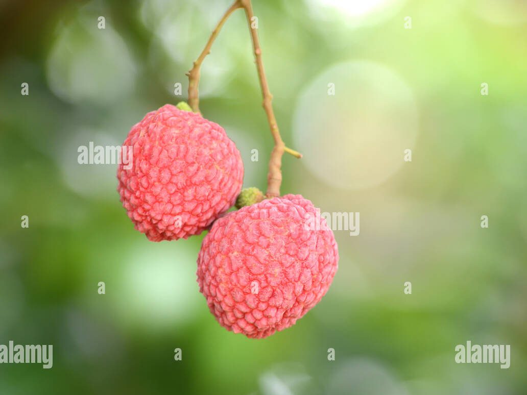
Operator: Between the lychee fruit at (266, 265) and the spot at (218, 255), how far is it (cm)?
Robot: Roughly 1.2cm
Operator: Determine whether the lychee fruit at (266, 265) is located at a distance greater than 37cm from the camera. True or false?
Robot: False
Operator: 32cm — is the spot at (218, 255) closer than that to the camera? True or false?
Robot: True
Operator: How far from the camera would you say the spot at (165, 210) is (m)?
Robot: Roughly 0.168m
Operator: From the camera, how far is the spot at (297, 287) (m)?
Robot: Roughly 0.165m
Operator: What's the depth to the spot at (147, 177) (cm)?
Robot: Roughly 16.8cm
